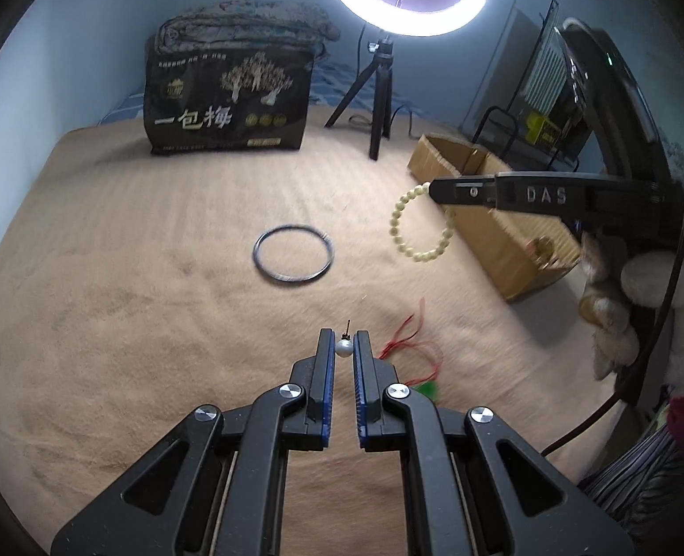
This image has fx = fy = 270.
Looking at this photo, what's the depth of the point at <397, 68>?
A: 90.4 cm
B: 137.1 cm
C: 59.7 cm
B
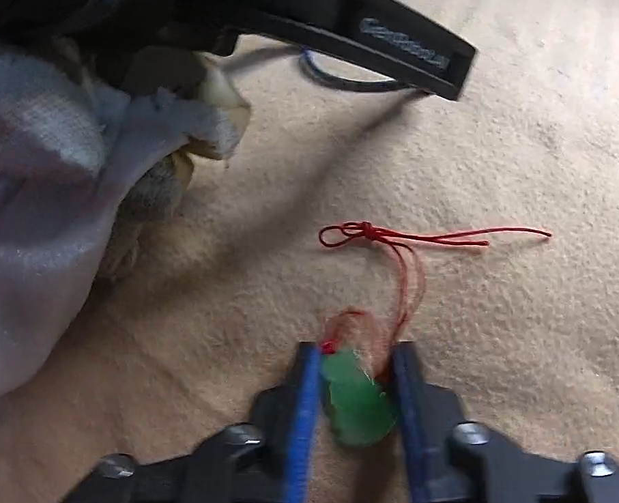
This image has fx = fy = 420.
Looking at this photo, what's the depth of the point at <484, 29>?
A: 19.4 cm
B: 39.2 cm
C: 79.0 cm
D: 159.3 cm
A
